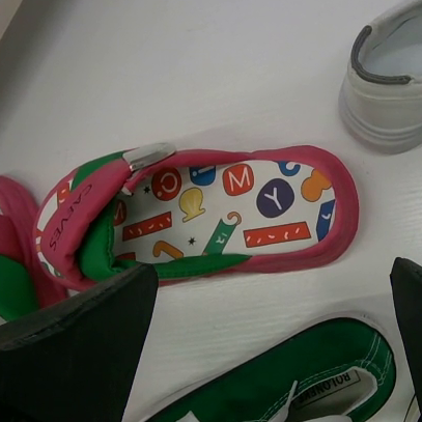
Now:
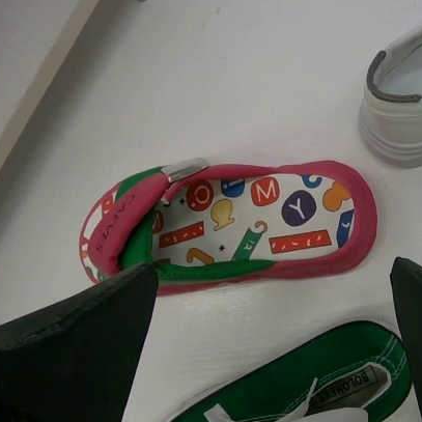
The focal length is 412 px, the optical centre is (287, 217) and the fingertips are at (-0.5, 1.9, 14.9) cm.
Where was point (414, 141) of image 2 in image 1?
[399, 126]
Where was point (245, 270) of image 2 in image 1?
[217, 265]
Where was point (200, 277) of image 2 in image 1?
[169, 273]
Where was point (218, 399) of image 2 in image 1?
[190, 405]
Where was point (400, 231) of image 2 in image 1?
[383, 222]
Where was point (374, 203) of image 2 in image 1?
[356, 193]
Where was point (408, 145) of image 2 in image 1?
[392, 130]
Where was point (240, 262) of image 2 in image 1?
[211, 257]
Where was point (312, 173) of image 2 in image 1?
[289, 160]
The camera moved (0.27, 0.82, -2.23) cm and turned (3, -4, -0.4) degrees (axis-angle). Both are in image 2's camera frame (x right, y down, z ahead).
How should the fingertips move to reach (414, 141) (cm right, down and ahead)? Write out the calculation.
Same point in image 1: (399, 126)
Lens distortion: small
Corrected for the turn = (399, 126) rotated by (-3, 4, 0.4) degrees = (430, 148)
Shift in x = 430 − 414 = 16 px
Pixels from centre = 430 − 287 = 143 px
Depth = (focal length × move right − pixels from centre × move ahead) ÷ shift = (412 × 0.27 − 143 × (-2.23)) ÷ 16 = (111.24 − (-318.89)) ÷ 16 = 430.13 ÷ 16 = 26.9 cm
Right of the camera = (x − centre x) × depth ÷ focal length = (414 − 287) × 26.9 ÷ 412 = 8.3 cm
Down from the camera = (y − centre y) × depth ÷ focal length = (141 − 217) × 26.9 ÷ 412 = -5.0 cm
From the fingertips = (right, down, depth) − fingertips = (8.3, -5.0, 26.9) − (-0.5, 1.9, 14.9) = (8.8, -6.9, 12.0) cm
If I closed now, would that point be between the fingertips? no
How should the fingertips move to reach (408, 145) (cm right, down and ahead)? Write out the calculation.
Same point in image 1: (392, 130)
Lens distortion: small
Corrected for the turn = (392, 130) rotated by (-3, 4, 0.4) degrees = (423, 152)
Shift in x = 423 − 408 = 15 px
Pixels from centre = 423 − 287 = 136 px
Depth = (focal length × move right − pixels from centre × move ahead) ÷ shift = (412 × 0.27 − 136 × (-2.23)) ÷ 15 = (111.24 − (-303.28)) ÷ 15 = 414.52 ÷ 15 = 27.6 cm
Right of the camera = (x − centre x) × depth ÷ focal length = (408 − 287) × 27.6 ÷ 412 = 8.1 cm
Down from the camera = (y − centre y) × depth ÷ focal length = (145 − 217) × 27.6 ÷ 412 = -4.8 cm
From the fingertips = (right, down, depth) − fingertips = (8.1, -4.8, 27.6) − (-0.5, 1.9, 14.9) = (8.6, -6.7, 12.7) cm
If I closed now, would that point be between the fingertips? no
